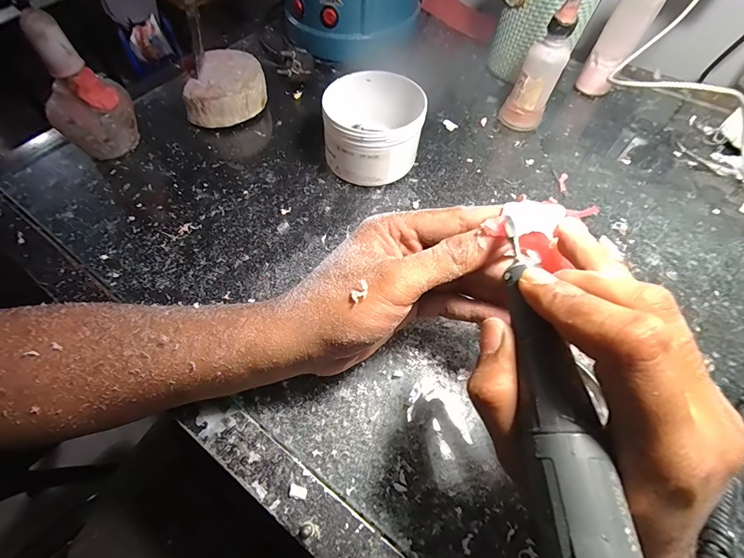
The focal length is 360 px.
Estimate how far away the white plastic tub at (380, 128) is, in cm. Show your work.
Endpoints: (374, 70), (374, 186)
Physical size ≈ 11.2 cm
Size in the image = 186 - 70 = 116 px
Depth = focal length * physical size / size in the image = 360 * 11.2 / 116 = 34.8 cm
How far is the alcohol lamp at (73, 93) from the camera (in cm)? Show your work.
Endpoints: (19, 21), (139, 140)
Physical size ≈ 15.8 cm
Size in the image = sqrt((139 - 19)^2 + (140 - 21)^2) = 169 px
Depth = focal length * physical size / size in the image = 360 * 15.8 / 169 = 33.7 cm
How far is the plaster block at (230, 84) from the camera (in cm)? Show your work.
Endpoints: (182, 90), (267, 90)
Physical size ≈ 9.4 cm
Size in the image = 267 - 182 = 85 px
Depth = focal length * physical size / size in the image = 360 * 9.4 / 85 = 39.8 cm
